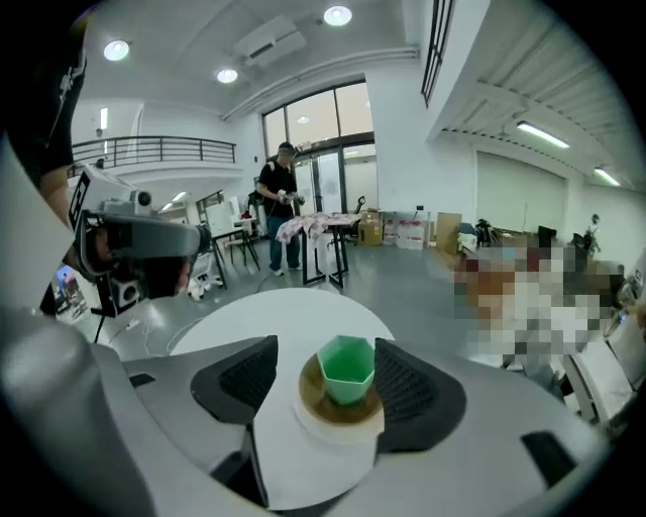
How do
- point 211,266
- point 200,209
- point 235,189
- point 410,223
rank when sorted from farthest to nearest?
point 200,209
point 235,189
point 410,223
point 211,266

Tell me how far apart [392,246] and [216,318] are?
3280mm

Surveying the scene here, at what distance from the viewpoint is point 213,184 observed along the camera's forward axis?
15.568 feet

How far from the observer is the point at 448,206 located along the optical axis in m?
2.823

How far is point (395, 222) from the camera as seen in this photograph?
3.096 metres

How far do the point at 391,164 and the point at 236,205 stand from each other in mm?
4963

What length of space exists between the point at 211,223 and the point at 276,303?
7555mm

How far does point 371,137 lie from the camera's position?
10.098 ft

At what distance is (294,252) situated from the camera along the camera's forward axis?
86.06 inches

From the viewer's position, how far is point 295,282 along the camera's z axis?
1.953m

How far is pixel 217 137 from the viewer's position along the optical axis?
3507 mm

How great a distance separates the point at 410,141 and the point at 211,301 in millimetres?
4782

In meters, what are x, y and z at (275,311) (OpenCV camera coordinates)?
(-0.134, 0.133, 0.406)

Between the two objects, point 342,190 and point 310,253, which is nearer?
point 310,253

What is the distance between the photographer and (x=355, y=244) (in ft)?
11.133

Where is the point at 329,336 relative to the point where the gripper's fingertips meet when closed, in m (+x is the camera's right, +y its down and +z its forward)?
(0.022, 0.109, 0.213)

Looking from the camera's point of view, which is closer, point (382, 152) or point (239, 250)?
point (382, 152)

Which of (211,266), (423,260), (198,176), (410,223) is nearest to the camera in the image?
(211,266)

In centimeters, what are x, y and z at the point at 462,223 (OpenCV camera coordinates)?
(325.4, -94.0, 274.2)

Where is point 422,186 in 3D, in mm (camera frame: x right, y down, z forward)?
(2294, -1795, 2922)

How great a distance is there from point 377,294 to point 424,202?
9.568ft

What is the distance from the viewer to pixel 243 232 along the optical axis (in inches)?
82.51

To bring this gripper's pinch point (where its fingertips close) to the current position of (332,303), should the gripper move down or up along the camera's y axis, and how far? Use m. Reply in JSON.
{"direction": "down", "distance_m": 0.058}

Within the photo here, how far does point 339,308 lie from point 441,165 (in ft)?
13.550

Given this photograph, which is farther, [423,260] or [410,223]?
[410,223]

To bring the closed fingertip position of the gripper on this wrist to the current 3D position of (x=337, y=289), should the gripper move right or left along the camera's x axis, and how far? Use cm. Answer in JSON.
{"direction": "right", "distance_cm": 17.6}

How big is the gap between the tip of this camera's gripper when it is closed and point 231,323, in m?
0.364
